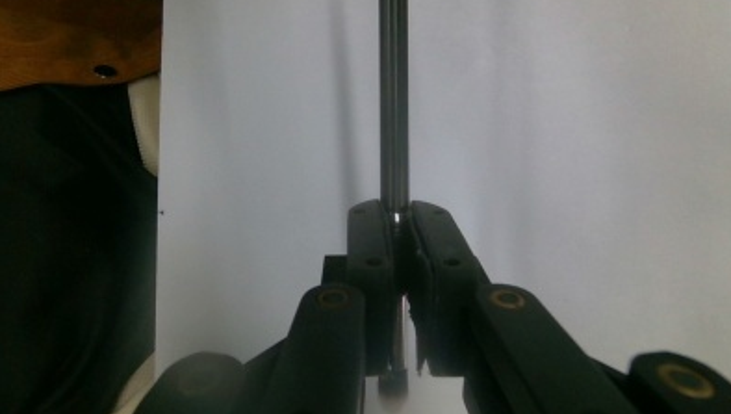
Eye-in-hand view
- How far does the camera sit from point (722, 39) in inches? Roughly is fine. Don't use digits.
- Seven inches.
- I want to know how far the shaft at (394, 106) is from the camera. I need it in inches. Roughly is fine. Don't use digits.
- Three inches.
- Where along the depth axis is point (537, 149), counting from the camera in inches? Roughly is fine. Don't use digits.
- Seven inches.
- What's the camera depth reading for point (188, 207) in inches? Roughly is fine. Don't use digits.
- Seven inches.
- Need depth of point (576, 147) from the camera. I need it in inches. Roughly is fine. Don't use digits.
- Seven inches.
